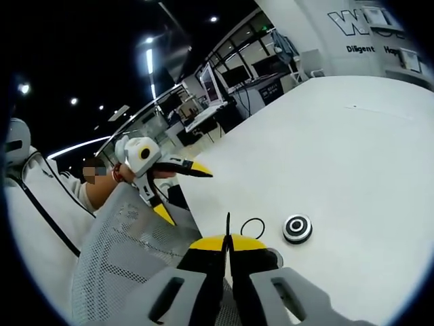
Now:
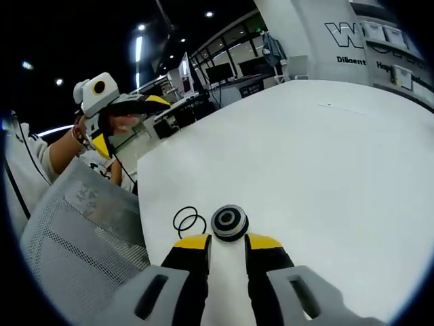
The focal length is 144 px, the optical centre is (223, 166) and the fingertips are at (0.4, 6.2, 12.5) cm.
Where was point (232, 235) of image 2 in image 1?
[301, 239]
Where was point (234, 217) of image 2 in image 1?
[302, 224]
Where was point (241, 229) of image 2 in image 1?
[307, 234]
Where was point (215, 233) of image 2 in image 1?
[286, 237]
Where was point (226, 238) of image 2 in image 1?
[295, 242]
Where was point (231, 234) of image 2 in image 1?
[301, 238]
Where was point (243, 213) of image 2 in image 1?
[308, 221]
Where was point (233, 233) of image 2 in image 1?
[303, 237]
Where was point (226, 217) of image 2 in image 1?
[296, 225]
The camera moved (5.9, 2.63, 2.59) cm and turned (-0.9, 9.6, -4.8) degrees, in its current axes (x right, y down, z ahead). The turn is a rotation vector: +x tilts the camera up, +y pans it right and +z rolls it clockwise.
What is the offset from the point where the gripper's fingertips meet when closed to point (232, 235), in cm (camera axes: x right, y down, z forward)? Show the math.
In image 1: (301, 239)
Lens distortion: too large to triangulate
Depth by eye: about 14.1 cm
Right of the camera: about 1.0 cm
Down from the camera: about 7.3 cm
From the fingertips = (right, down, depth) - fingertips = (1.0, 7.3, 14.1) - (0.4, 6.2, 12.5) = (0.6, 1.1, 1.6) cm
Between the fingers? no
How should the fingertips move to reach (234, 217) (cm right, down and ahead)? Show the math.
In image 1: (302, 224)
Lens distortion: too large to triangulate
Depth by eye: about 15.2 cm
Right of the camera: about 1.2 cm
Down from the camera: about 5.6 cm
From the fingertips = (right, down, depth) - fingertips = (1.2, 5.6, 15.2) - (0.4, 6.2, 12.5) = (0.8, -0.6, 2.7) cm
Between the fingers? no
